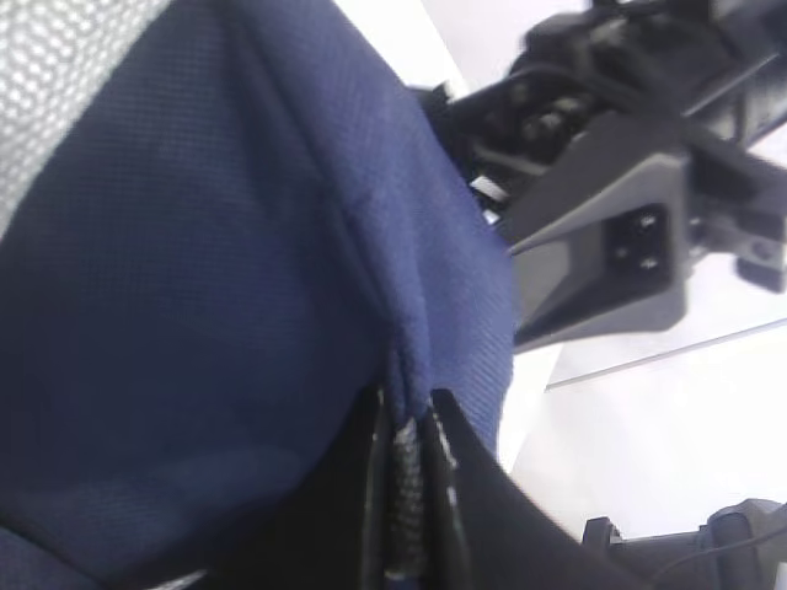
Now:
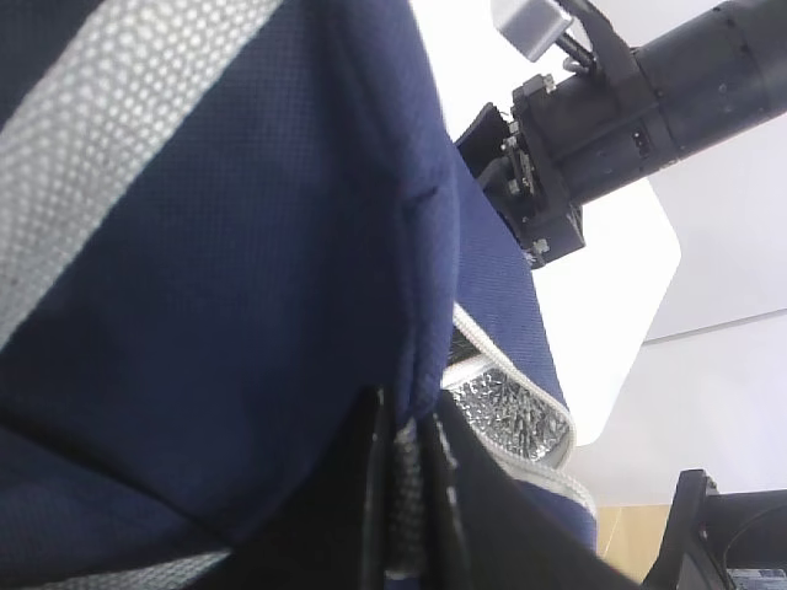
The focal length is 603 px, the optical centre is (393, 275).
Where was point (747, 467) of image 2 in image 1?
[653, 504]
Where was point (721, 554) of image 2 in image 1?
out of view
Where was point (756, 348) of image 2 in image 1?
[655, 387]
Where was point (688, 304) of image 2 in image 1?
[589, 346]
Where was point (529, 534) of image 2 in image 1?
on the gripper
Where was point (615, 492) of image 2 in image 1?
hidden
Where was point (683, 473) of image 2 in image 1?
[589, 522]
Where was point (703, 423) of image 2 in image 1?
[611, 462]
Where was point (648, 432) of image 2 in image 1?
[560, 472]
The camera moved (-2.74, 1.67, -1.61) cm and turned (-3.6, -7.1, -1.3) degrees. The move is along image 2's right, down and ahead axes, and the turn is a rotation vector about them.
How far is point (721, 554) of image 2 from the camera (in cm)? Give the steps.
Same point in image 1: out of view, so can't triangulate
Estimated depth ~ 58.5 cm
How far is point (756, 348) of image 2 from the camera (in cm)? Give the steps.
Same point in image 1: (655, 387)
Lens distortion: small
Corrected for the turn = (655, 387) rotated by (3.6, 7.1, 1.3) degrees = (744, 361)
Parallax in y = 361 - 348 = 13 px
Pixels from centre = 361 - 275 = 86 px
Depth = (focal length * move down - pixels from centre * move ahead) / parallax = (603 * 1.67 - 86 * (-1.61)) / 13 = (1007.01 - (-138.46)) / 13 = 1145.47 / 13 = 88.1 cm
